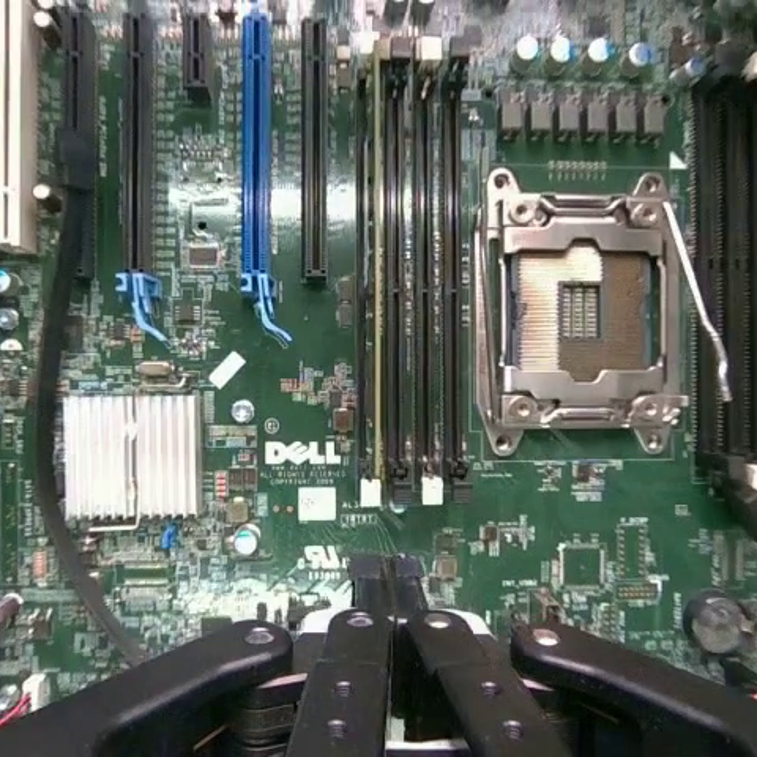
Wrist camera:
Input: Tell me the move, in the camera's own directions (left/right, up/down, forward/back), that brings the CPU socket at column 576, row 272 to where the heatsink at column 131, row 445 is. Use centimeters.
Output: 15.6 centimeters to the left; 6.1 centimeters down; 1.1 centimeters back
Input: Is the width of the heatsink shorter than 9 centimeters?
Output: Yep
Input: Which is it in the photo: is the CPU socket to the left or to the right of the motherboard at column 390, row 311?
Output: Right
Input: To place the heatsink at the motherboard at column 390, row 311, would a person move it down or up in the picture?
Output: Up
